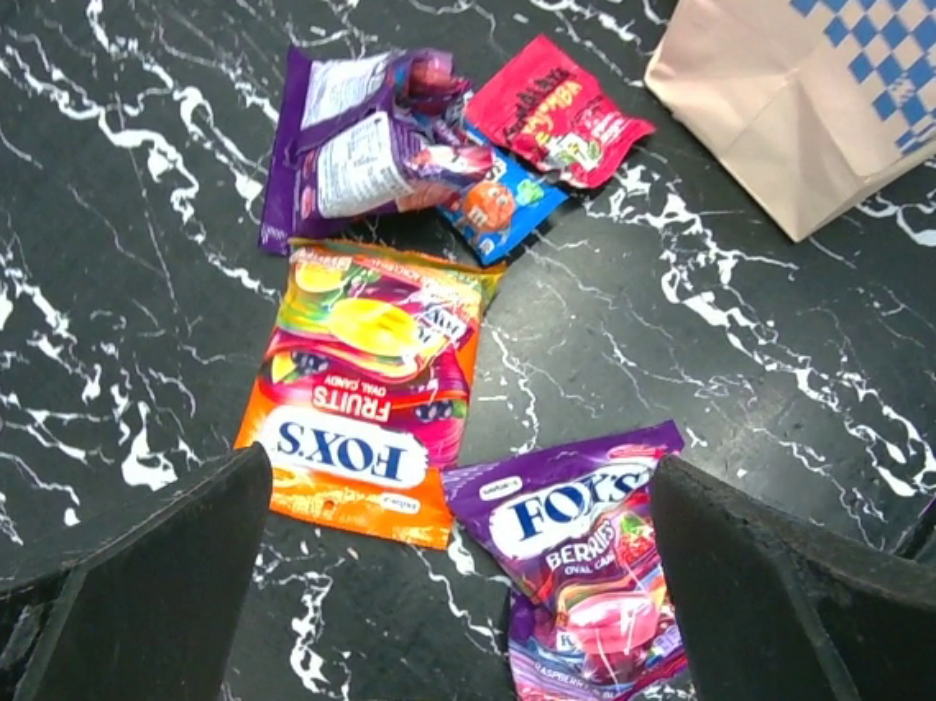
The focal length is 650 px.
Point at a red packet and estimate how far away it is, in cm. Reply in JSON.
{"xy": [544, 110], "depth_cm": 41.9}
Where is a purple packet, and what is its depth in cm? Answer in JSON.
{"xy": [562, 514], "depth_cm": 33.6}
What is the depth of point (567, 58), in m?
0.436
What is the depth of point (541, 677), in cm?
34.8
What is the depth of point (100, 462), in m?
0.382
